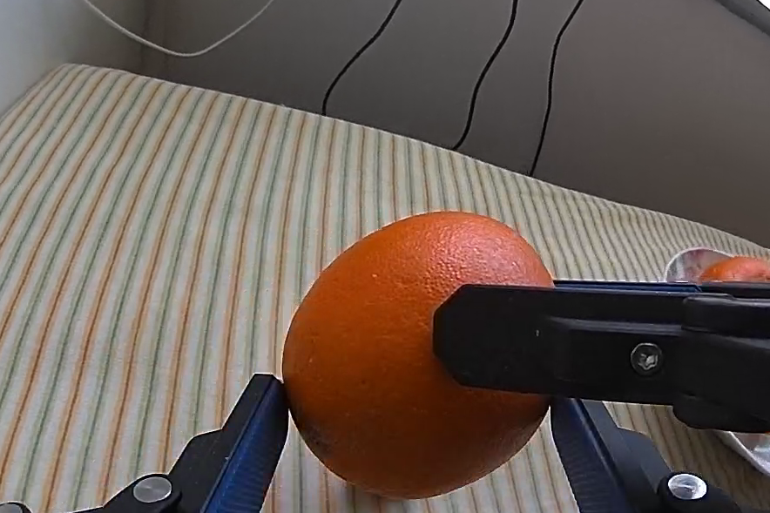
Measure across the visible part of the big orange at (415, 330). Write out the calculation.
True span ≈ 6.5 cm
Opposite edges: (411, 498), (419, 215)
Span in pixels = sqrt((419 - 411)^2 + (498 - 215)^2) = 283 px
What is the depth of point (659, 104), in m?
0.515
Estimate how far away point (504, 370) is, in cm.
9.1
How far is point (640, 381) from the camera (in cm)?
7.3
